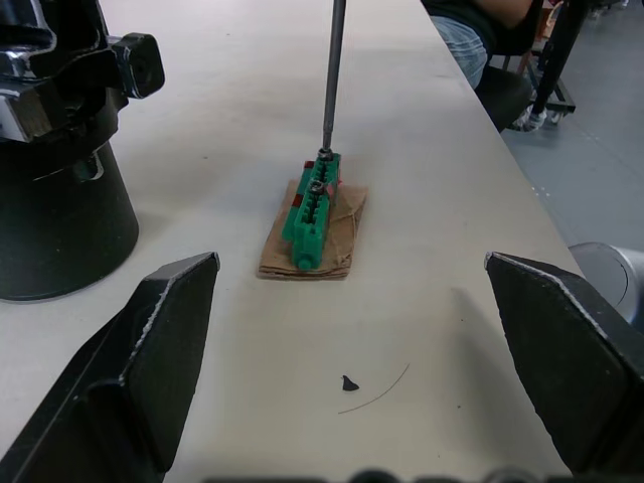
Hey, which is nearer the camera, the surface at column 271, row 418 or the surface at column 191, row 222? the surface at column 271, row 418
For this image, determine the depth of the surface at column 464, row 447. 8.7 centimeters
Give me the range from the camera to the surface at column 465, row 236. 14.1 centimeters
